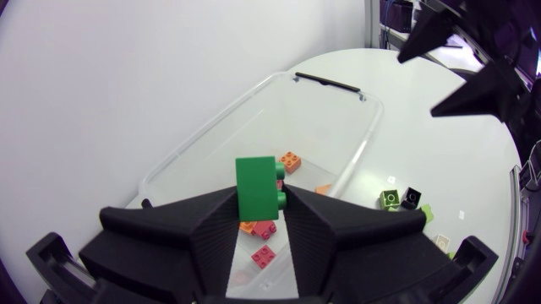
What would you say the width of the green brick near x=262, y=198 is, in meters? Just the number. 0.019
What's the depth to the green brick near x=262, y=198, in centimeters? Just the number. 8.9
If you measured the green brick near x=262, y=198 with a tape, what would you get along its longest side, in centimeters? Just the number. 3.1
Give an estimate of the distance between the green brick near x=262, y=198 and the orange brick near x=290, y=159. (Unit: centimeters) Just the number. 28.7
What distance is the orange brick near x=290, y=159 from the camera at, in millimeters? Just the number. 371
